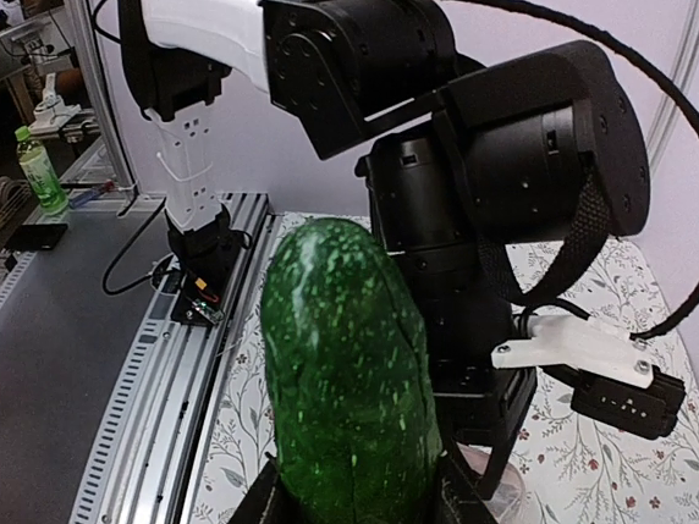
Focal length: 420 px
- Is the surface at 661,133 farther from the camera than the surface at 567,67, or is it the other way around?
- The surface at 661,133.
- From the camera, how far is the surface at 655,491? Roughly is fine.
- 374 mm.
- Give me the range from the camera to the surface at 581,16. Roughly is fine.
- 492 mm.
- what is distance of the surface at 621,343 to the camera
Roughly is fine.
- 157 mm.
- How much is the distance from the surface at 661,133 to the surface at 655,491? Roughly is fine.
- 595 mm.
